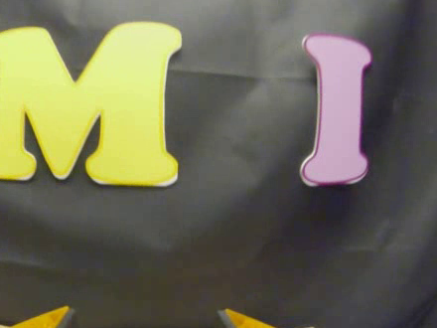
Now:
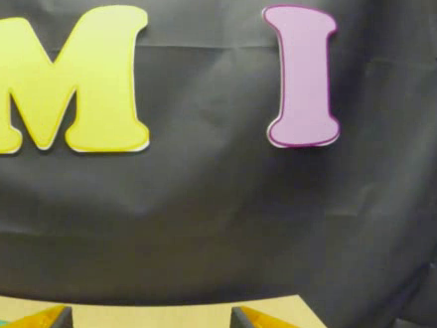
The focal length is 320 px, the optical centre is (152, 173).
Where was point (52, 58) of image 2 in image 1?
[74, 76]
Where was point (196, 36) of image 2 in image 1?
[230, 62]
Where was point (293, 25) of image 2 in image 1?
[331, 56]
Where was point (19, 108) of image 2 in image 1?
[35, 130]
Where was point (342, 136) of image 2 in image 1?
[369, 173]
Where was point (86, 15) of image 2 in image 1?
[114, 31]
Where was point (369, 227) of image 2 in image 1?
[386, 262]
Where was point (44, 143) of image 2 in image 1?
[61, 171]
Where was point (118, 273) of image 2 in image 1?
[134, 310]
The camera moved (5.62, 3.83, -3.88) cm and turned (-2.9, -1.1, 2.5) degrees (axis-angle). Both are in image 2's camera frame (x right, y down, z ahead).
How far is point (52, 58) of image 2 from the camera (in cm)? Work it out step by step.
Match in image 1: (74, 76)
Lens distortion: too large to triangulate
Depth ≈ 55.1 cm
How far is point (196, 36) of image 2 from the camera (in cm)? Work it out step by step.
Match in image 1: (230, 62)
Lens distortion: too large to triangulate
Depth ≈ 54.6 cm
